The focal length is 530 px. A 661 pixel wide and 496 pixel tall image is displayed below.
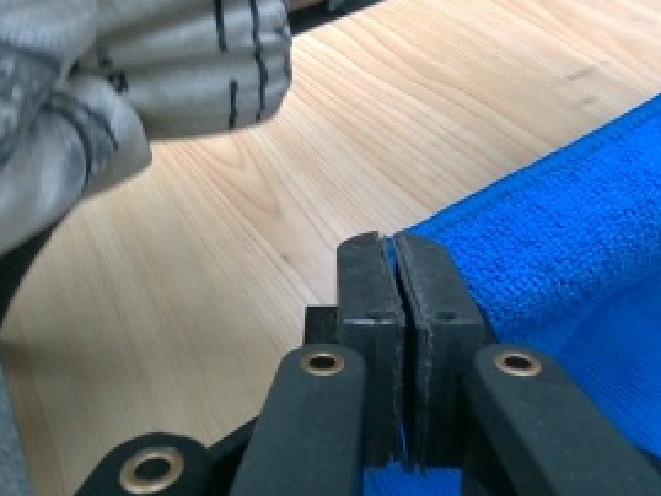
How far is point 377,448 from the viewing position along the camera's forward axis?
8.1cm

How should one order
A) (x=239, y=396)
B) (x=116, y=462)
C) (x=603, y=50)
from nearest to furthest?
(x=116, y=462) → (x=239, y=396) → (x=603, y=50)

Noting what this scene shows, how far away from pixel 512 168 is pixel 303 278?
11.5 cm

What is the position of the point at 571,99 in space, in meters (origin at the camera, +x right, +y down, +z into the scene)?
(0.130, -0.080, 0.283)

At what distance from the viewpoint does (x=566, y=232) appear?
0.14 metres

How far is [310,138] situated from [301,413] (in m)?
0.24

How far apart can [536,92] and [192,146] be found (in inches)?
7.52

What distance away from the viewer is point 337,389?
0.07 m

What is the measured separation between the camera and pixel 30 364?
21.1cm

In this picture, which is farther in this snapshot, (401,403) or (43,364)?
(43,364)

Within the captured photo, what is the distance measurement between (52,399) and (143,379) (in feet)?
0.11

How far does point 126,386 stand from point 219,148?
138mm

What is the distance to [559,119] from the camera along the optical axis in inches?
10.78

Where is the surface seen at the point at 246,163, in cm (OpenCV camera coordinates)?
(-4.3, -4.4, 27.7)

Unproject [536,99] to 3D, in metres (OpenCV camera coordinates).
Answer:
(0.112, -0.081, 0.286)

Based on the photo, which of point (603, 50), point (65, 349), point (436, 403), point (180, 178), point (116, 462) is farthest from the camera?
point (603, 50)

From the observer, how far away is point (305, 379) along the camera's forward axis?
0.07 meters

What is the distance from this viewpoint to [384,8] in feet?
1.22

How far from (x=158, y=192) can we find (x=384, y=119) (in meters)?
0.12

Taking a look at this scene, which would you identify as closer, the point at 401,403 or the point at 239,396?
the point at 401,403

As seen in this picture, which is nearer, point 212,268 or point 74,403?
point 74,403

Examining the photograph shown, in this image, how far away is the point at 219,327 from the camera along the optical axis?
0.21m

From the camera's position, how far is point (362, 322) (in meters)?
0.08
